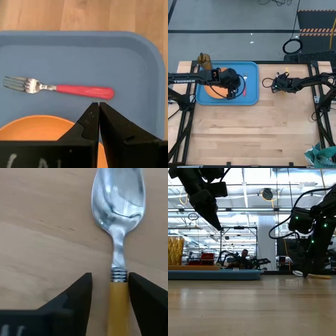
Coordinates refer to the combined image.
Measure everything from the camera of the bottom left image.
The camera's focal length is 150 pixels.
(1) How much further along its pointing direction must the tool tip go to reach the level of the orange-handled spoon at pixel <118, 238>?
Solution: 0.4 in
